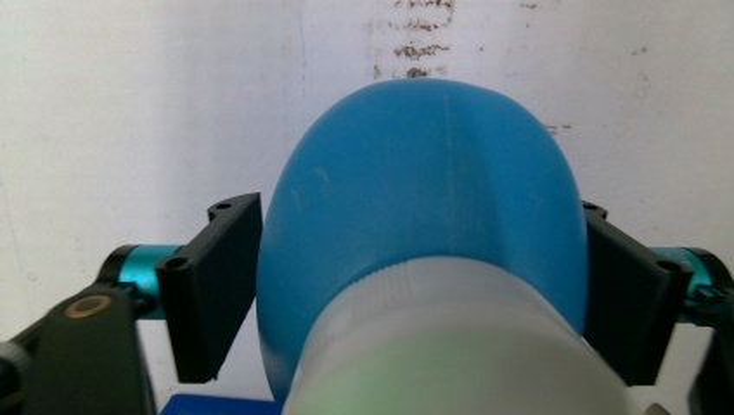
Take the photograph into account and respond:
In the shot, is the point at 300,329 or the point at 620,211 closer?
the point at 300,329

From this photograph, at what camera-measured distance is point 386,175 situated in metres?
0.075

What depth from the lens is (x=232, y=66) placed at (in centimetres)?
20.4

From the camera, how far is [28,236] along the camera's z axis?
0.748 ft

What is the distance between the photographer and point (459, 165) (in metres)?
0.075

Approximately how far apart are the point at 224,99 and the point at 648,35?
23.2 cm

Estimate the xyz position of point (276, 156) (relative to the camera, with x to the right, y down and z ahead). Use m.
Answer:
(-0.051, -0.029, 0.216)

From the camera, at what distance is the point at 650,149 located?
213mm

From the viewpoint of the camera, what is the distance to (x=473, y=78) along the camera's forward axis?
0.205m

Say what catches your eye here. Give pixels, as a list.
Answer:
- bottle cap (450, 355)

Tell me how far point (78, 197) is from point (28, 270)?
0.202 ft

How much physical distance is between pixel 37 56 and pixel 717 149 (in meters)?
0.383

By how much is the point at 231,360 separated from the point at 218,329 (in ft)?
0.625

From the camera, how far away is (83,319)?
64 millimetres

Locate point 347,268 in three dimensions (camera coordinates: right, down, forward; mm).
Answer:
(-3, 12, 71)

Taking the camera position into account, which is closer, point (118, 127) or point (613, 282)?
point (613, 282)

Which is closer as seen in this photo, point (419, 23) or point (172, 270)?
point (172, 270)

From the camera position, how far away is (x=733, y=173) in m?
0.215
